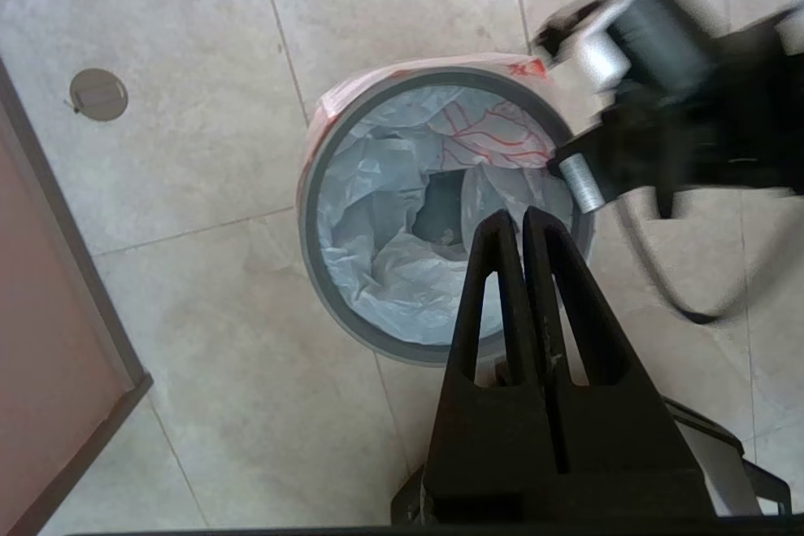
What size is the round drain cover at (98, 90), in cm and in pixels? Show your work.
True span ≈ 6.1 cm
Endpoints: (98, 68), (98, 121)
Span in the image = 121 - 68 = 53 px
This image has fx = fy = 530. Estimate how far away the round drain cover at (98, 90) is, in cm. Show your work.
Distance from the camera = focal length * true span / span in the image = 530 * 6.1 / 53 = 61.0 cm
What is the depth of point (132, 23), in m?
0.613
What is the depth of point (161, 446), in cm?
73.8
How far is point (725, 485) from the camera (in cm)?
63.5
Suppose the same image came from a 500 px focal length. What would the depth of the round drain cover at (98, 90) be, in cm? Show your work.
Distance from the camera = focal length * true span / span in the image = 500 * 6.1 / 53 = 57.5 cm
